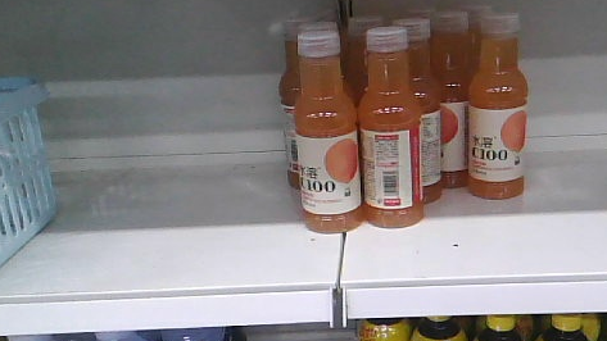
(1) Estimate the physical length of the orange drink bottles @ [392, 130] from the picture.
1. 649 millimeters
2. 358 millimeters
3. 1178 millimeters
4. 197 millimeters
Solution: 4. 197 millimeters
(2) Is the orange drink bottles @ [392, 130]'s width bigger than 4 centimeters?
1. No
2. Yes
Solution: 2. Yes
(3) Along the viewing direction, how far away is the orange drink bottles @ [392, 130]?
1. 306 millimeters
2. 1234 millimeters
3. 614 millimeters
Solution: 3. 614 millimeters
